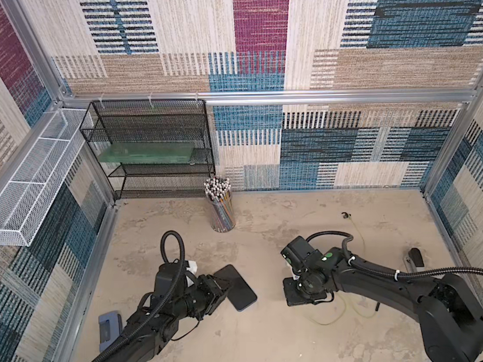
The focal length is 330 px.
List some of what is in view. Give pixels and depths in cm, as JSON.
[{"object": "green board on shelf", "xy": [123, 153], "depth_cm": 99.6}, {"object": "black wire shelf rack", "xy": [146, 148], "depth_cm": 108.9}]
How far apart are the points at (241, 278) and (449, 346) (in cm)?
61.9
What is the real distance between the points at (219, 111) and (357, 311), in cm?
72.2
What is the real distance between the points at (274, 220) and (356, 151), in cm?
37.5
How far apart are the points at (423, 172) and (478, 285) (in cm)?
43.8
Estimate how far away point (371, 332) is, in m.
0.898
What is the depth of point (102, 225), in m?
1.205
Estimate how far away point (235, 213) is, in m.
1.180
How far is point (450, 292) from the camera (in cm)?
52.1
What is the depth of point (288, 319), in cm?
91.9
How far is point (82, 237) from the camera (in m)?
1.078
